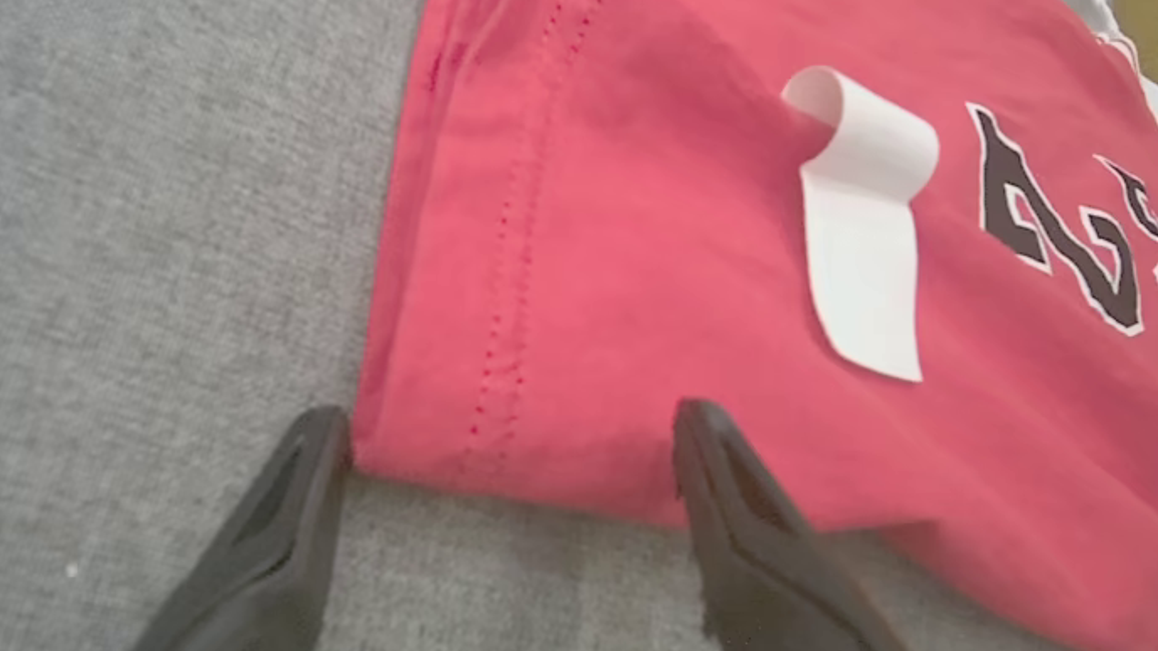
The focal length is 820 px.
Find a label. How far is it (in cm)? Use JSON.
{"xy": [862, 222], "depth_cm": 15.4}
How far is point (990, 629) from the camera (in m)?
0.16
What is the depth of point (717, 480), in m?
0.09
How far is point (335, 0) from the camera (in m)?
0.12
